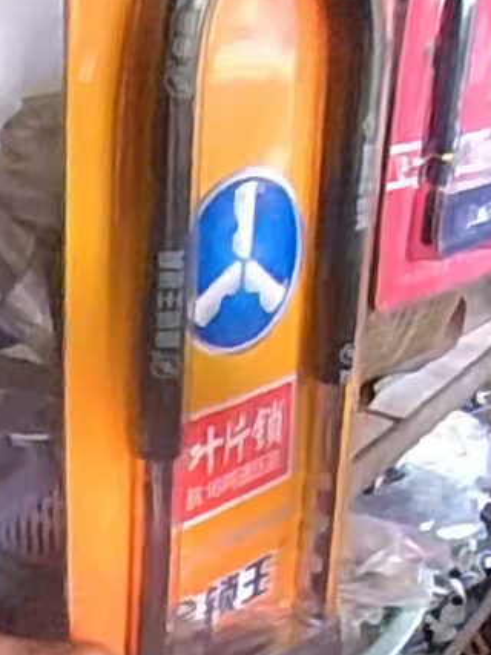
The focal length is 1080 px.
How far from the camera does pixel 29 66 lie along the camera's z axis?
0.801 metres

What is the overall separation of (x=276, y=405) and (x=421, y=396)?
0.270 metres

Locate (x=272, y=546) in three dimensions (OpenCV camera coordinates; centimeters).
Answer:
(1.0, 8.4, 41.7)

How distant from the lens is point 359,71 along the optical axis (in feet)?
1.200

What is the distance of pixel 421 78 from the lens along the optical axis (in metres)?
0.510

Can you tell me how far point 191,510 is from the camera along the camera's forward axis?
37.1cm

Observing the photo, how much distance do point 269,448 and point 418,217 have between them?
0.187 meters

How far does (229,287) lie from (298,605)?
0.471 feet

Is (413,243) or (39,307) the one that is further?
(413,243)

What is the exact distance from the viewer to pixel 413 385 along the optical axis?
0.668m

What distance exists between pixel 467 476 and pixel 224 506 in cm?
75.8

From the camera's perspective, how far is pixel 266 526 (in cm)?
40.9

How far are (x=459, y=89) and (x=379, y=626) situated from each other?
395 millimetres

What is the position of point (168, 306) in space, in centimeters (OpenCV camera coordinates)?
(-2.2, -0.6, 31.5)

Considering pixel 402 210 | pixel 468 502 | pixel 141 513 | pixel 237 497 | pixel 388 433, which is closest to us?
pixel 141 513

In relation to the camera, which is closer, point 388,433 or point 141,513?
point 141,513

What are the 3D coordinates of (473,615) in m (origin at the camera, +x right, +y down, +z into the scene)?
(0.194, 0.245, 0.924)

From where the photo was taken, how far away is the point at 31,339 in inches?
14.94

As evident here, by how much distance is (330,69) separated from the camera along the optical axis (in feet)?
1.156

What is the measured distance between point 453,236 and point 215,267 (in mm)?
238

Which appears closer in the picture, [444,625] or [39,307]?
[39,307]

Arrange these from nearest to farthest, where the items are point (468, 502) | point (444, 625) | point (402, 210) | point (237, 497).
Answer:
point (237, 497) < point (402, 210) < point (444, 625) < point (468, 502)

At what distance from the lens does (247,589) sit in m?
0.415
